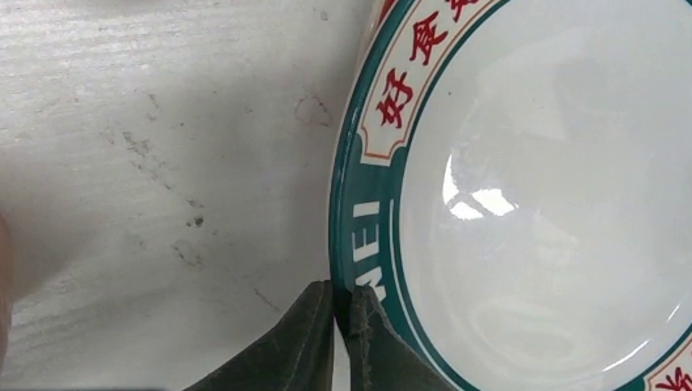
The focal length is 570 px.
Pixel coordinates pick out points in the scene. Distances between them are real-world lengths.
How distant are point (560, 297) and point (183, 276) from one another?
0.129 metres

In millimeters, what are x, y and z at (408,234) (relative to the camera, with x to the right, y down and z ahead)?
(19, 12, 168)

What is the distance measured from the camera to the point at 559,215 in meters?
0.193

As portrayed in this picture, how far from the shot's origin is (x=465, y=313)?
0.597 ft

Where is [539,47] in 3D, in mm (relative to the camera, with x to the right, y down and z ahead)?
(60, -45, 176)

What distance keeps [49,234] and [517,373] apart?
155 millimetres

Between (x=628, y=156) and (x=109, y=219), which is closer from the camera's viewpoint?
(x=109, y=219)

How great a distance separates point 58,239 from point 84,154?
0.026 meters

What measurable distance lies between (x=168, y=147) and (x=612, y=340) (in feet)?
0.558

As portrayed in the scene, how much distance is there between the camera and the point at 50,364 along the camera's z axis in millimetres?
171

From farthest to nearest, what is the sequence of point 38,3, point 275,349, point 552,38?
point 552,38 > point 38,3 > point 275,349

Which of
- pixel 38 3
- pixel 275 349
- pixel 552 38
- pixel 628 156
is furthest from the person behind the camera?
pixel 628 156

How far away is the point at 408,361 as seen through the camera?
0.090 metres

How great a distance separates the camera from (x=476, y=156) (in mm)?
178

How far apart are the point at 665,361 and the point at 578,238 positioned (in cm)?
6.3

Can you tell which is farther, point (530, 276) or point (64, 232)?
point (530, 276)

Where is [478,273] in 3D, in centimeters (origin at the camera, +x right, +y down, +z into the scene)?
(4.4, 2.6, 18.4)

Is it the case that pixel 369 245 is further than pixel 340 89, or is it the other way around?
pixel 340 89

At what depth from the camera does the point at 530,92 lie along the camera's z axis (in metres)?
0.179

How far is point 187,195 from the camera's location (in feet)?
0.570

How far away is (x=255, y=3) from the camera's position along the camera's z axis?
0.554 ft

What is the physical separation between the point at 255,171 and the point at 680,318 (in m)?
0.169

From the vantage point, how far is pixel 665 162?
0.660 ft
